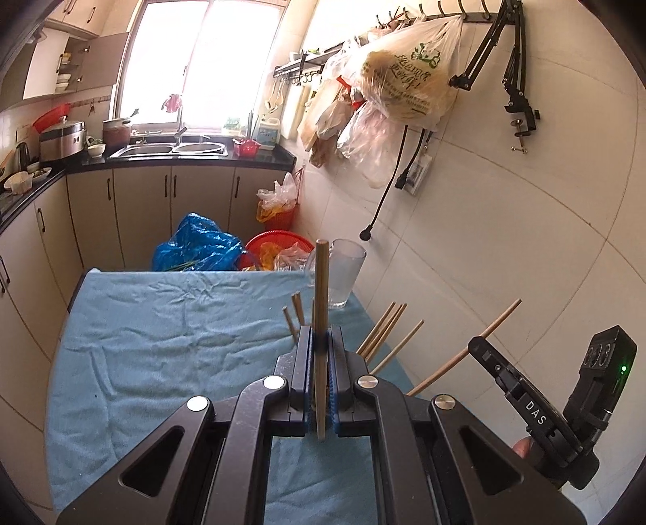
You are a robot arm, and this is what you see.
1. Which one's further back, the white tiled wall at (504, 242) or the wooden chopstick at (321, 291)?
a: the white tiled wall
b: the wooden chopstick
a
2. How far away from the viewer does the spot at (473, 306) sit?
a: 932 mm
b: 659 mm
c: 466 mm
c
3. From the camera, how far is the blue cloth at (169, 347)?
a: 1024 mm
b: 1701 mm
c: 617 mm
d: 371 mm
d
